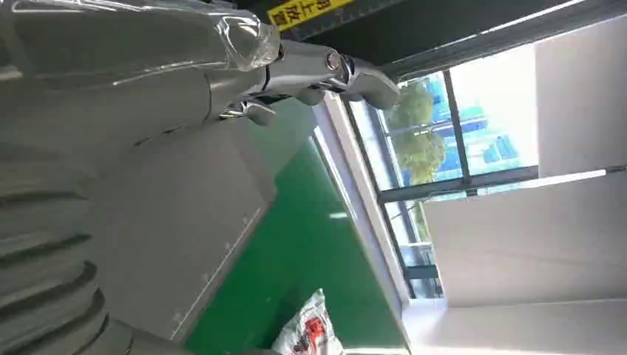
For this image, determine the depth of the spot at pixel 360,51. Report lengths in cm. Leave out the unit.
31.6
